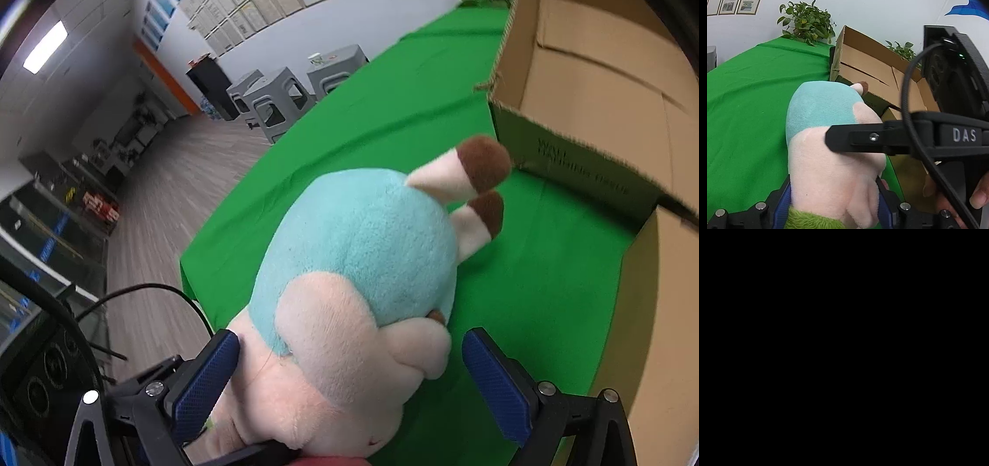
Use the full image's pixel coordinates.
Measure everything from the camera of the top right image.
Compare the depth of the table near [720, 116] and the plush pig near [831, 154]. Which is farther?
1: the plush pig 2: the table
2: the table
Can you tell if the spot at pixel [822, 133] is more than 20 centimeters away from the camera?
1: No 2: Yes
1: No
How far from the plush pig near [831, 154] is the table near [720, 116]?
1: 14.2 centimeters 2: 20.8 centimeters
2: 20.8 centimeters
Range to the spot at pixel [863, 54]?
1: 108.4 centimeters 2: 52.7 centimeters 3: 458.4 centimeters 4: 222.9 centimeters
2: 52.7 centimeters
Estimate the camera's range to the spot at pixel [813, 14].
1: 22.2 centimeters 2: 86.1 centimeters 3: 43.7 centimeters
2: 86.1 centimeters
How do the spot at pixel [896, 215] and the spot at pixel [829, 148] compare, which is closer to the camera?
1: the spot at pixel [896, 215] 2: the spot at pixel [829, 148]
1: the spot at pixel [896, 215]
How far off is the spot at pixel [726, 117] from whoever took this picture?
1: 17.1 centimeters 2: 25.2 centimeters
1: 17.1 centimeters
